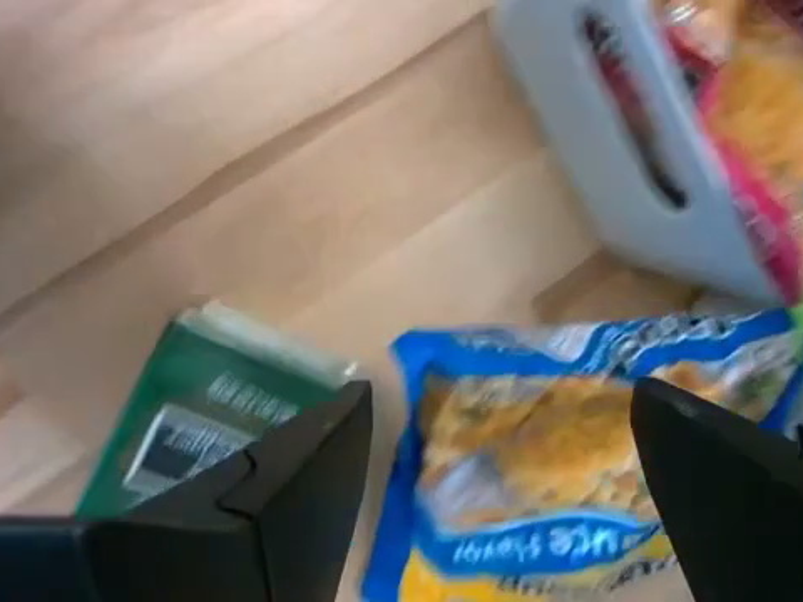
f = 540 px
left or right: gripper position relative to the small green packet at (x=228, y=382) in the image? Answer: Right.
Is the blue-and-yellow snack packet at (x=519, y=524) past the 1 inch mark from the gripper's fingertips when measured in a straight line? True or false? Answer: True.
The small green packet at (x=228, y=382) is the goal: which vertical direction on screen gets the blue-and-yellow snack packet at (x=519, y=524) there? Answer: Up.
